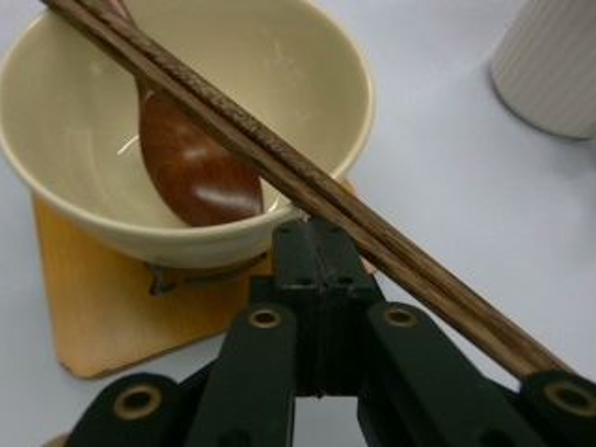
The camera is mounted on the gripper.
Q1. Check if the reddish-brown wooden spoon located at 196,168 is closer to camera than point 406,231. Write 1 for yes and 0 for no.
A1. 1

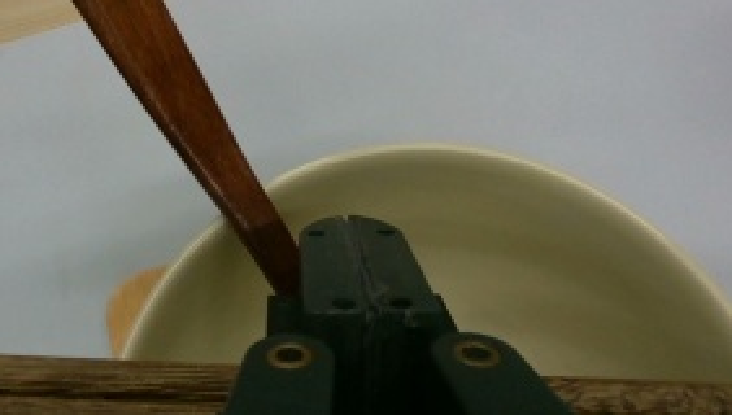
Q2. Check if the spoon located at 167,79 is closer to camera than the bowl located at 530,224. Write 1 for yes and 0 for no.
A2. 1

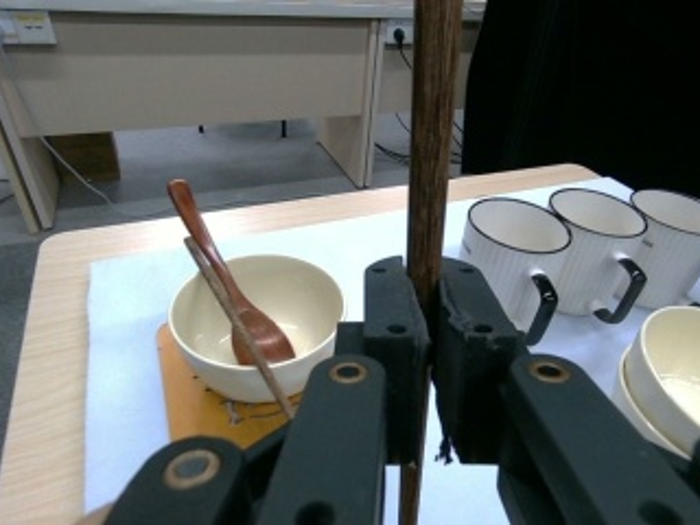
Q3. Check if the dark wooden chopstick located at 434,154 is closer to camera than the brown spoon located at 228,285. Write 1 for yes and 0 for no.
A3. 1

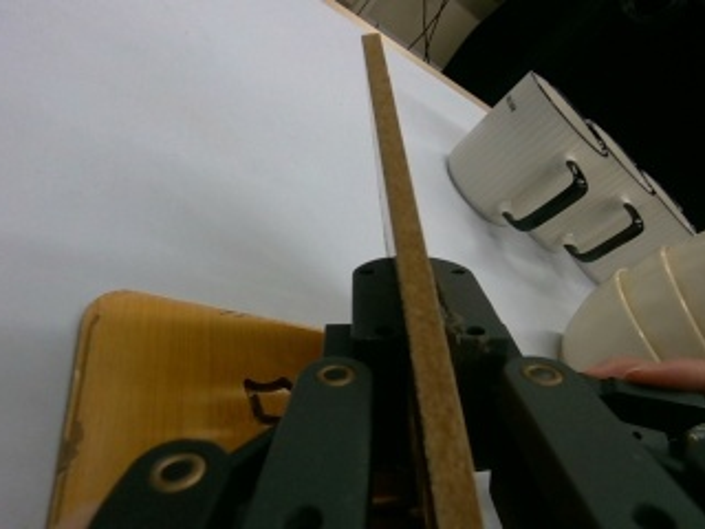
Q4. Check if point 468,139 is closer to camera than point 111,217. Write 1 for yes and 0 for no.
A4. 0

